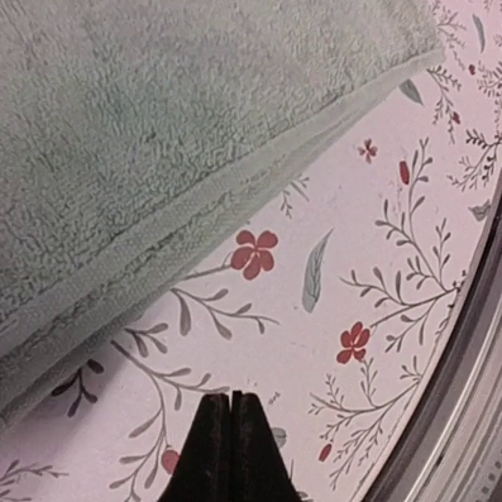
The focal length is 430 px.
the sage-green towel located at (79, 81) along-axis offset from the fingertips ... 4.7 centimeters.
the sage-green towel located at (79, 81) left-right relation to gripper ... Left.
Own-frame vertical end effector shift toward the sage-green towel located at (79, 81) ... Up.
